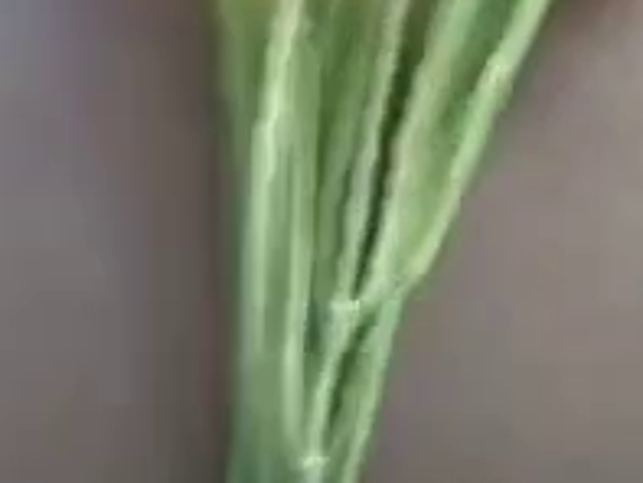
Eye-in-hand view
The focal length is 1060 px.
depth of the spot at (455, 288) (millimetres) = 161
depth at the spot at (292, 321) (millimetres) = 145
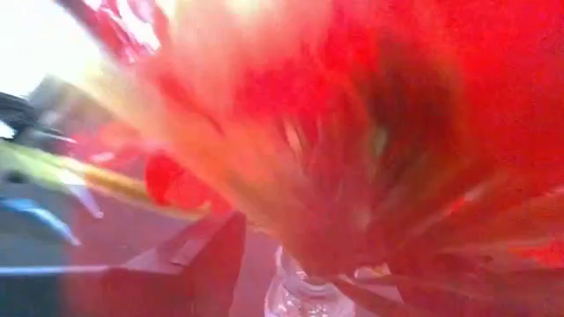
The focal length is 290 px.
depth of the spot at (157, 271) (millimetres) = 54
depth at the spot at (153, 293) (millimetres) = 46
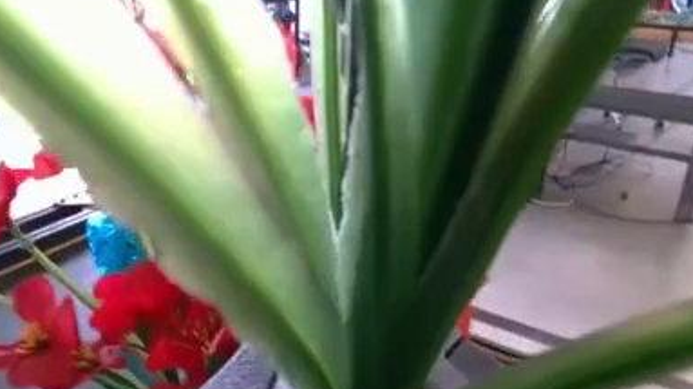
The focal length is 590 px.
depth of the spot at (563, 328) (millimetres) = 2132
depth at the spot at (683, 116) (millimetres) = 2825
